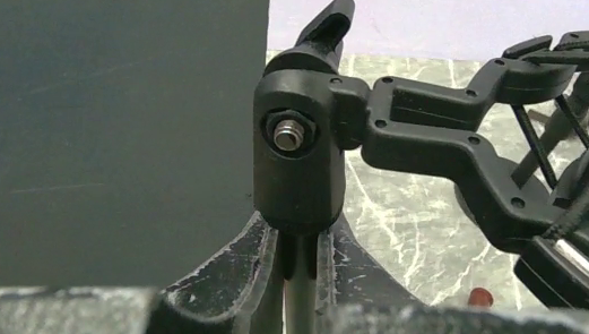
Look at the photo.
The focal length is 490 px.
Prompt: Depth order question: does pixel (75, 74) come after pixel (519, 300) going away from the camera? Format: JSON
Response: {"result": false}

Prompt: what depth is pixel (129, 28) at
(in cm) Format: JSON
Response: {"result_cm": 25.0}

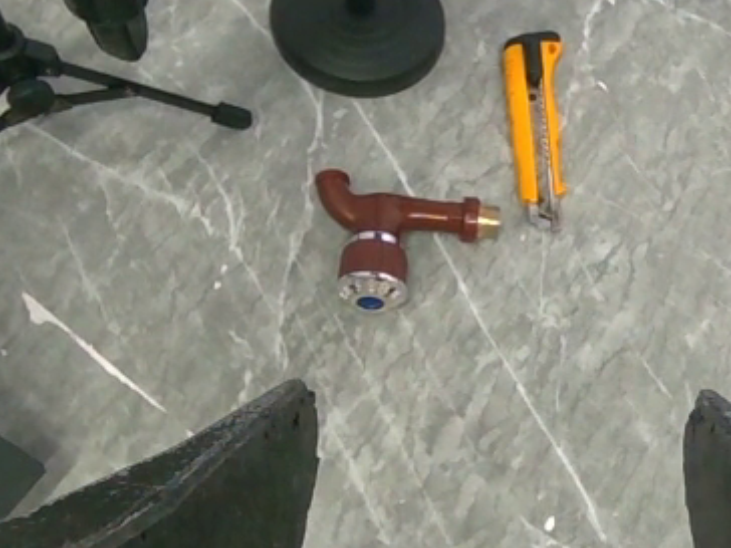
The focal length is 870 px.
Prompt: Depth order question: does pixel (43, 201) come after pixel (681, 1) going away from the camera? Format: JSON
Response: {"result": false}

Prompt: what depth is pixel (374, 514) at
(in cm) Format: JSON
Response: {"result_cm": 46.4}

